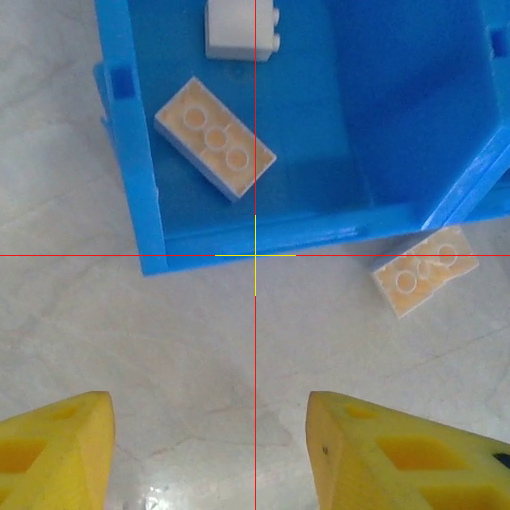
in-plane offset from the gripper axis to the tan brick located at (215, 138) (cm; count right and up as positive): [0.4, 3.0]
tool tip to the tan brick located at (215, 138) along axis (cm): 16.6
